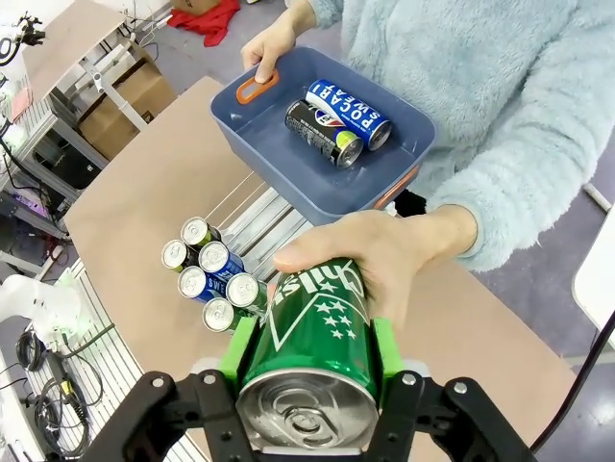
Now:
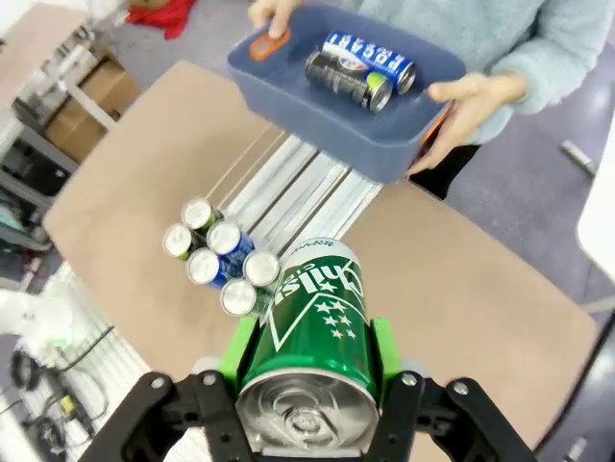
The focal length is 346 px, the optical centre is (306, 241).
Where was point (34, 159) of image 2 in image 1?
[66, 150]
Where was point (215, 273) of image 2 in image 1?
[201, 290]
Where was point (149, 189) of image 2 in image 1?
[161, 200]
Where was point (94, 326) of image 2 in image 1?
[98, 321]
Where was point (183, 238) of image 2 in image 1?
[179, 252]
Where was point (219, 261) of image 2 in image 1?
[207, 278]
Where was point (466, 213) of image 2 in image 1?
hidden
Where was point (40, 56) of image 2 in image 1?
[77, 54]
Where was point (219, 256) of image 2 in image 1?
[207, 274]
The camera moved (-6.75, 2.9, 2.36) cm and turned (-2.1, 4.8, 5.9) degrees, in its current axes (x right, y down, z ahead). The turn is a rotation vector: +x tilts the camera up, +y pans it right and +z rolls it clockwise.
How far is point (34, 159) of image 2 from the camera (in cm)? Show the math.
In image 1: (66, 150)
Lens distortion: too large to triangulate
Estimated depth ≈ 170.9 cm
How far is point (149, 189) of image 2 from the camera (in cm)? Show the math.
In image 1: (161, 200)
Lens distortion: too large to triangulate
Estimated depth ≈ 71.4 cm
